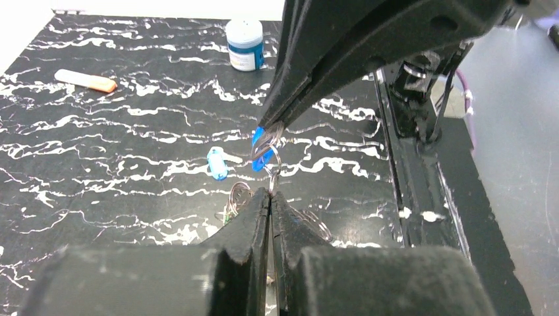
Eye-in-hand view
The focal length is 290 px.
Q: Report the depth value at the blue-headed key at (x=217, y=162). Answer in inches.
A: 16.3 inches
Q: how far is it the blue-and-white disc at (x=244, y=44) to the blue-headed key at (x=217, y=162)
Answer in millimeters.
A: 217 millimeters
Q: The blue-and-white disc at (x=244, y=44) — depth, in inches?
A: 19.1 inches
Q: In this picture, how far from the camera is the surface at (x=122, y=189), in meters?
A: 0.397 meters
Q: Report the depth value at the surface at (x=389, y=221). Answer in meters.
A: 0.370 meters
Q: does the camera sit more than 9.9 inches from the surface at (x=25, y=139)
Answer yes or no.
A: yes
